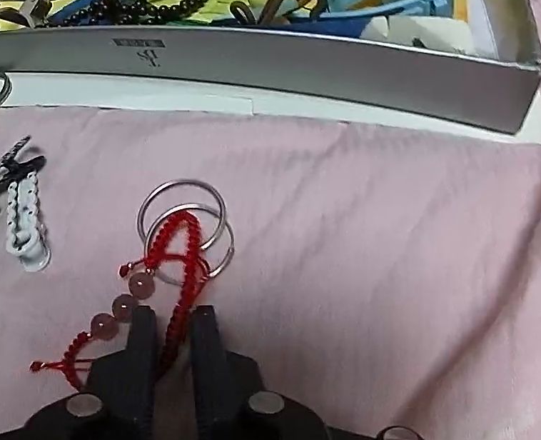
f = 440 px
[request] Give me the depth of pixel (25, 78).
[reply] 199 mm
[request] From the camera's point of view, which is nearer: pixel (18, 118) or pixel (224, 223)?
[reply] Pixel (224, 223)
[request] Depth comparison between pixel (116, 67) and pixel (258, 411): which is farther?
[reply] Pixel (116, 67)
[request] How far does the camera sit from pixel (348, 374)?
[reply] 111 mm
